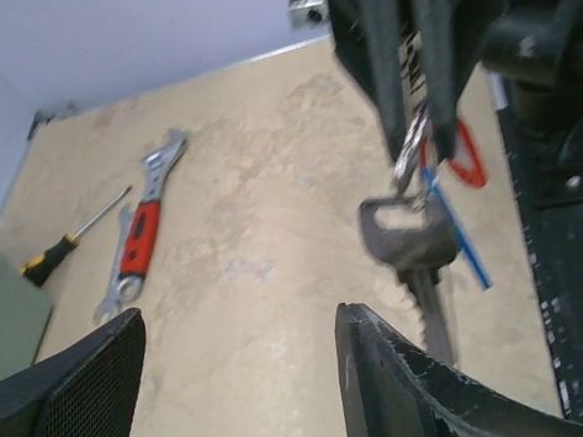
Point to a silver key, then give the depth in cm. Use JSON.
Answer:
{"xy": [408, 234], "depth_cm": 13.3}

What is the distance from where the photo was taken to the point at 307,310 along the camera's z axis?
50.2cm

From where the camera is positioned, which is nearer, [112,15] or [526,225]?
[526,225]

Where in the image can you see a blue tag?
(473,261)

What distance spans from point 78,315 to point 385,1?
22.52 inches

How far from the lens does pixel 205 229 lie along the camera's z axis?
24.10 inches

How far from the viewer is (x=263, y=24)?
30.59 inches

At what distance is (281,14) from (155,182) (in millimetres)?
305

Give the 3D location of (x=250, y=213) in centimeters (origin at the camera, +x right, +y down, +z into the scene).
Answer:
(-4.7, -0.5, 60.0)

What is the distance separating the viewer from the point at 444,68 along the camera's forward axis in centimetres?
13.1

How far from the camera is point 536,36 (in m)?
0.40

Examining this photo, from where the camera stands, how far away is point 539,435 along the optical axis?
69mm

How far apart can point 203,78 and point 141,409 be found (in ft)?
1.59

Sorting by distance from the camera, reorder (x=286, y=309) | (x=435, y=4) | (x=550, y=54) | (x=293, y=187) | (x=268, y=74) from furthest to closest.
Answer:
(x=268, y=74) > (x=293, y=187) > (x=286, y=309) > (x=550, y=54) > (x=435, y=4)

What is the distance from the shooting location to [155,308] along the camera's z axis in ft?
1.88

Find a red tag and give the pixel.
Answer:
[470, 156]

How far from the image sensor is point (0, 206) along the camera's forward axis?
0.83 metres

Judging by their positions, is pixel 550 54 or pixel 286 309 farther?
pixel 286 309

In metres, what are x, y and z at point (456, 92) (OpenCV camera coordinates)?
(0.044, -0.034, 0.145)
